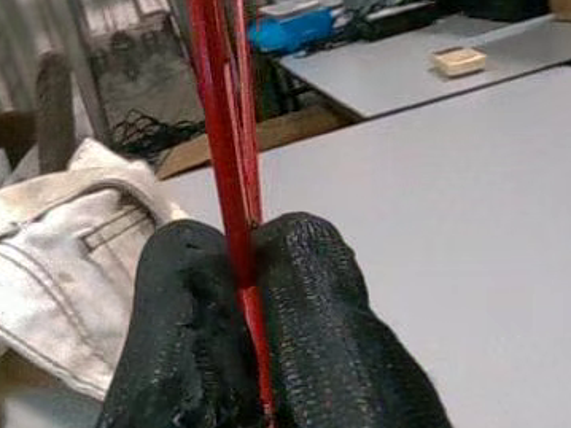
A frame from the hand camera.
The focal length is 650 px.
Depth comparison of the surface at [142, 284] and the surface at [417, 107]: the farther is the surface at [417, 107].
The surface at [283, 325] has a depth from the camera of 6.9 centimetres.
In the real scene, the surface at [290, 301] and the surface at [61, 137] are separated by 133.9 centimetres, point to point.
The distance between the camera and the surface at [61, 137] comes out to 131.2 centimetres.
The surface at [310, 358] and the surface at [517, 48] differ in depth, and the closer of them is the surface at [310, 358].
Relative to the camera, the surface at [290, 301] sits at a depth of 7.2 centimetres.
